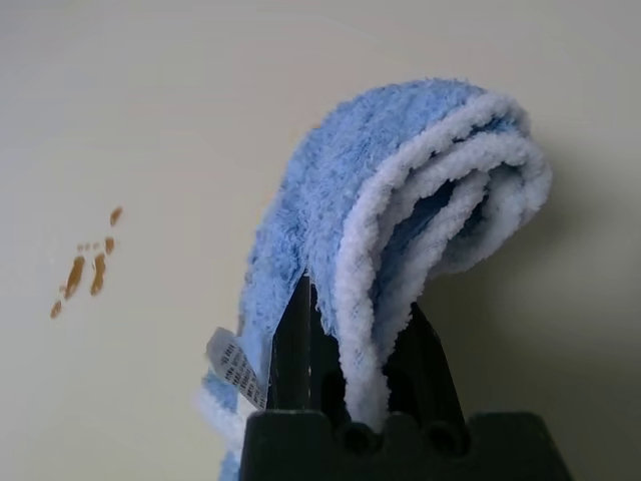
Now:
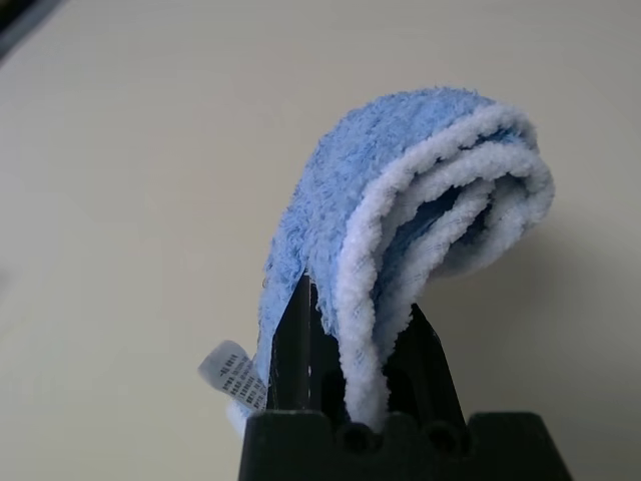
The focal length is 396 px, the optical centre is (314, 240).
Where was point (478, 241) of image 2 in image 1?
on the gripper
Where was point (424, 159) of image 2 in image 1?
moved
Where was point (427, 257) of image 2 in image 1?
moved
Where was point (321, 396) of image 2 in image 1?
on the gripper
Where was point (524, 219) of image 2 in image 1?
moved
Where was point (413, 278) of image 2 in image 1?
moved
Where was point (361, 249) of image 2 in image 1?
moved
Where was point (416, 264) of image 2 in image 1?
moved
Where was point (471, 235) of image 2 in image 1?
on the gripper
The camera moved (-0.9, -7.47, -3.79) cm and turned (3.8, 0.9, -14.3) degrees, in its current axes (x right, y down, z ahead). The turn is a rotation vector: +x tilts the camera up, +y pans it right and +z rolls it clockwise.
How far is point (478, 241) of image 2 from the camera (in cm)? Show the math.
In image 1: it moves with the camera, so can't triangulate
Depth ≈ 9.7 cm
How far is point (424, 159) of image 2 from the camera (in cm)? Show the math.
In image 1: it moved, so can't triangulate
Depth ≈ 7.6 cm
